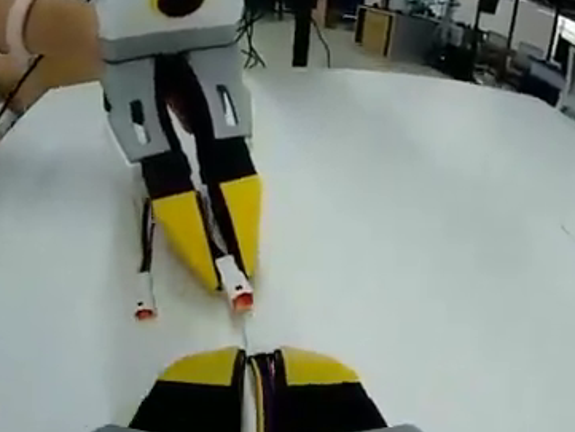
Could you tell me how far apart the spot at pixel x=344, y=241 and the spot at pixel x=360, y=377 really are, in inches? It comes to 3.7 in.
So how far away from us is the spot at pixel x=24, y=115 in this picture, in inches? I'd say 13.9 in.
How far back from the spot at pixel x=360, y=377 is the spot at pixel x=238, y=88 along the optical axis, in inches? It's 1.4 in deeper.
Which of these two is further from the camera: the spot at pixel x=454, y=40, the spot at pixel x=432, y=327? It's the spot at pixel x=454, y=40.
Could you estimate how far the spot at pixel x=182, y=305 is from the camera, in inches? Maybe 6.6 in.
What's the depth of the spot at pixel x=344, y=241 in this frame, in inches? It's 8.6 in away.
